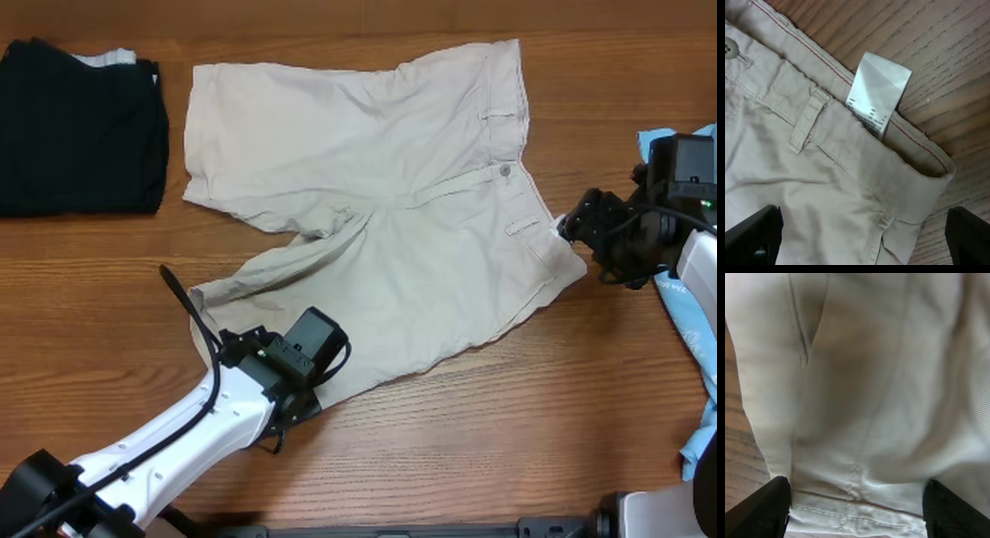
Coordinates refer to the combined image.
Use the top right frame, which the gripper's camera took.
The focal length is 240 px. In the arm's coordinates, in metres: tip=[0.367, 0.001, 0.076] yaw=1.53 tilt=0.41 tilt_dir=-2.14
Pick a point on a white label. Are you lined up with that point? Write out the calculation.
White label: pixel (880, 93)
Spot straight below the gripper: (901, 160)
Gap right in the image ≈ -0.019 m
Gap up in the image ≈ 0.043 m
Image right, in the arm's axes = (cos(yaw), sin(yaw)) = (cos(1.53), sin(1.53)) = (0.041, 0.999)
Image up, in the arm's axes = (-sin(yaw), cos(yaw)) = (-0.999, 0.041)
Move = gap right × image right + gap up × image up = -0.019 × (0.041, 0.999) + 0.043 × (-0.999, 0.041) = (-0.044, -0.017) m
Target = tip + move = (0.367, 0.001) + (-0.044, -0.017) = (0.323, -0.016) m
Length of the move = √((-0.044)² + (-0.017)²) = 0.047 m
Lined up (within 0.02 m)? 0.047 ≥ 0.02, so no
